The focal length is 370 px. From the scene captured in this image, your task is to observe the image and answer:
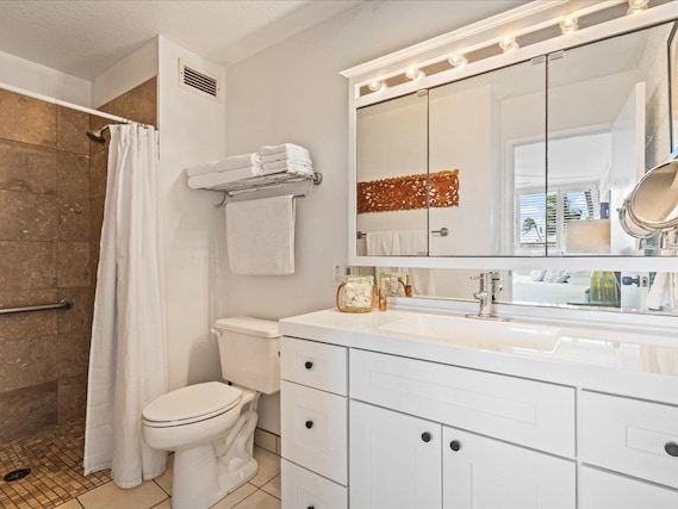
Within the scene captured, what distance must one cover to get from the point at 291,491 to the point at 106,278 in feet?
4.59

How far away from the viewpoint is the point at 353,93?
6.08ft

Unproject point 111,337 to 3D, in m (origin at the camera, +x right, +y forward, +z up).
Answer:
(-1.22, 1.91, -0.45)

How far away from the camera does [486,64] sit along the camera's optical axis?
1525 mm

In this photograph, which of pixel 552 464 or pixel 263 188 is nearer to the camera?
pixel 552 464

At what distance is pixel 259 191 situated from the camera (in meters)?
2.22

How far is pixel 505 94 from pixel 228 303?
6.31 feet

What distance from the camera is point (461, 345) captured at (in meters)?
1.12

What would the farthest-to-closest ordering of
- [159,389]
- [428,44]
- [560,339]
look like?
[159,389]
[428,44]
[560,339]

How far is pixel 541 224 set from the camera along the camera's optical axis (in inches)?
55.8

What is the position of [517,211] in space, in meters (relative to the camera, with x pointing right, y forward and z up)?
(0.69, 1.47, 0.17)

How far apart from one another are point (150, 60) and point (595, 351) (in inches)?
101

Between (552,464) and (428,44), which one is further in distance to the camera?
(428,44)

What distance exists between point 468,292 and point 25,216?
266 centimetres

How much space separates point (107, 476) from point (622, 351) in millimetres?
2328

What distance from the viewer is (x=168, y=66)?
212 cm

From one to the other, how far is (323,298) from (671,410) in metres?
1.41

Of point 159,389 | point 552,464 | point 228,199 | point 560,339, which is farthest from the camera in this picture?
point 228,199

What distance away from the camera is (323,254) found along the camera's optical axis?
1989 millimetres

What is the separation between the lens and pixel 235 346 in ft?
6.65

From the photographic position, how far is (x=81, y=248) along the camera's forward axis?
2.51 metres

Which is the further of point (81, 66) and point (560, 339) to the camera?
point (81, 66)

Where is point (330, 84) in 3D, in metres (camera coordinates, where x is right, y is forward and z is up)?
(-0.05, 1.96, 0.91)
